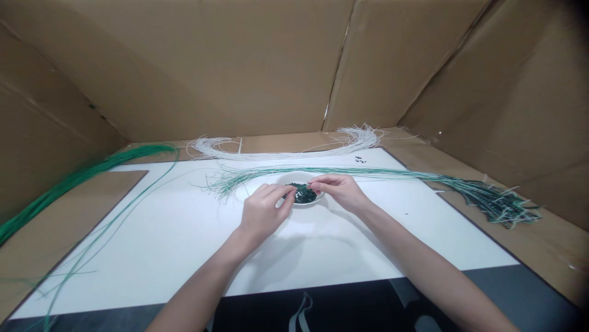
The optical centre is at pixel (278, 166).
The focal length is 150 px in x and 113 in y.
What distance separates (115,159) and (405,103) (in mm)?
1070

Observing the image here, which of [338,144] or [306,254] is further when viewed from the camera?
[338,144]

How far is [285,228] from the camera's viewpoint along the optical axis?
11.52 inches

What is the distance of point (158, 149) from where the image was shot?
529 millimetres

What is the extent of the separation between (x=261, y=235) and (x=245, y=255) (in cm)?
3.9

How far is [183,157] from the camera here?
49.5 cm

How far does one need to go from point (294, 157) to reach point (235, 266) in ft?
1.23

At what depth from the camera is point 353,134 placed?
58.9cm

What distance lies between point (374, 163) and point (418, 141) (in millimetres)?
281

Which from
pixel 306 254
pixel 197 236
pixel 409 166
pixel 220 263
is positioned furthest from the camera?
pixel 409 166

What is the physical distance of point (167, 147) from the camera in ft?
1.76

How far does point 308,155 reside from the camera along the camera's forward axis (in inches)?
19.13

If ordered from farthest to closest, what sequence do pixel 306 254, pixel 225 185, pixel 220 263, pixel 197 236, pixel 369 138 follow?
pixel 369 138 > pixel 225 185 > pixel 197 236 > pixel 306 254 > pixel 220 263

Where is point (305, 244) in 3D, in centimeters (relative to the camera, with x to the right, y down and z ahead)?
(4.9, 19.1, 26.7)

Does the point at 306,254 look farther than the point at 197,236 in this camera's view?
No

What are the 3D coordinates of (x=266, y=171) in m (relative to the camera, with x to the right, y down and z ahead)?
(-0.038, 0.024, 0.429)

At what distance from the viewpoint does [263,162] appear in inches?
18.40

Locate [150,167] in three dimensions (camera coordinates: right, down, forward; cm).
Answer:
(-41.0, 0.7, 46.4)

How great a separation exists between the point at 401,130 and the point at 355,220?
599mm

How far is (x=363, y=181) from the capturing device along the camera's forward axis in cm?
38.8

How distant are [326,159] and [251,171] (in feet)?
0.80

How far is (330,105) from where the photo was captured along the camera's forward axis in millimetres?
545
